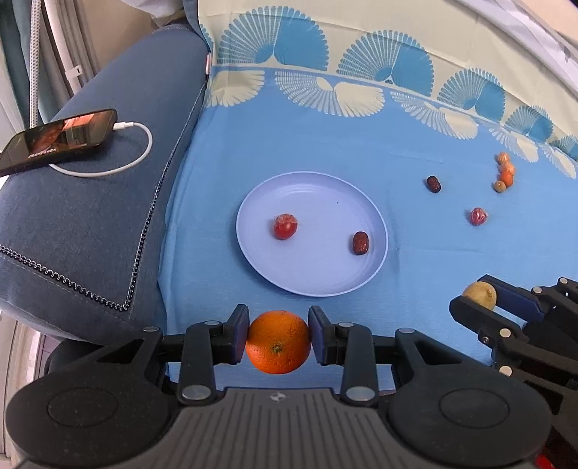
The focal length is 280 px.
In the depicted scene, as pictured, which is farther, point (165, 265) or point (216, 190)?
point (216, 190)

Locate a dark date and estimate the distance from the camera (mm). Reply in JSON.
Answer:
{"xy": [360, 243], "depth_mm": 363}

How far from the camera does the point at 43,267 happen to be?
16.6 cm

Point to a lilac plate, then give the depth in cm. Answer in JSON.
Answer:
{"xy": [326, 282], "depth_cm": 34.1}

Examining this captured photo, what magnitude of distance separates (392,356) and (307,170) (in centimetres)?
40.2

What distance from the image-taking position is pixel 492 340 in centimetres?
12.1

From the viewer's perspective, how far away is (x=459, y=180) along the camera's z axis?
1.620 ft

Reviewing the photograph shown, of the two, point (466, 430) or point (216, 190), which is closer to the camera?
point (466, 430)

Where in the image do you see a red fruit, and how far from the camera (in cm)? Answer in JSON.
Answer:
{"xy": [478, 217], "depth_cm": 41.4}

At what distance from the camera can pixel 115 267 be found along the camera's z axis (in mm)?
240

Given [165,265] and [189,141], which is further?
[189,141]

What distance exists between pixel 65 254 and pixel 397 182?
1.621 ft

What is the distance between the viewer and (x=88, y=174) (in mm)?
221

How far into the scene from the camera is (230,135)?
49.9 centimetres

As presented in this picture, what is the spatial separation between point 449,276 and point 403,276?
0.085m

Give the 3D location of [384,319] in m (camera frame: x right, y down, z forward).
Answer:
(0.120, 0.105, 0.321)

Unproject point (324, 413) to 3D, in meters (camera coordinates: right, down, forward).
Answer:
(0.008, 0.040, 0.052)

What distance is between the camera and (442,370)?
0.207 feet

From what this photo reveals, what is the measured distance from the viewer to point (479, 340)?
0.133 metres

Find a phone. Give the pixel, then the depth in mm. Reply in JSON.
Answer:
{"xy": [56, 142], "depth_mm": 215}

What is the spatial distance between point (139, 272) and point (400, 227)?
0.368 metres
